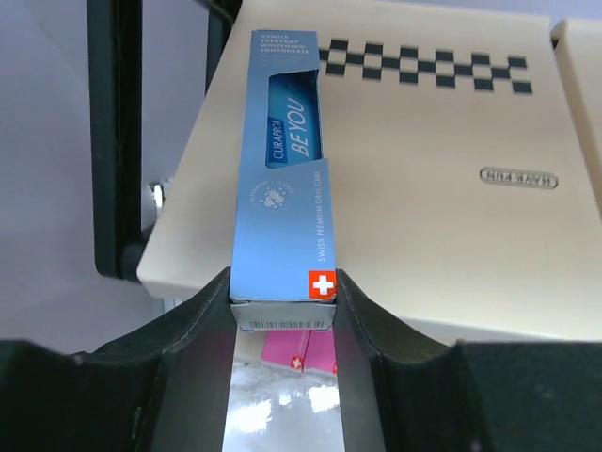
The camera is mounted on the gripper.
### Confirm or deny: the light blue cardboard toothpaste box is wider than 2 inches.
no

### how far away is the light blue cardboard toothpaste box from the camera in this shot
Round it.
5 inches

